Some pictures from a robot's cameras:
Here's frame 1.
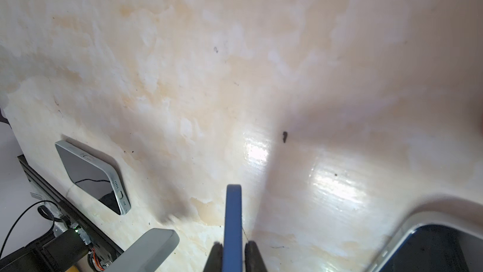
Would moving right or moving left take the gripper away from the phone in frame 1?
right
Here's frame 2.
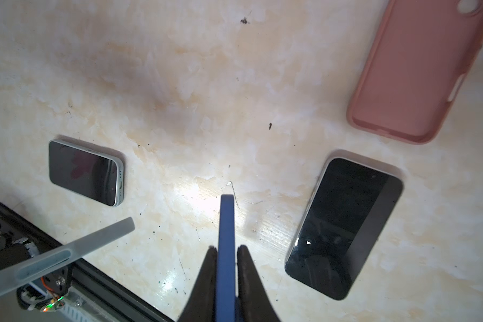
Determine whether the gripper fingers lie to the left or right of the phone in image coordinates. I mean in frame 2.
right
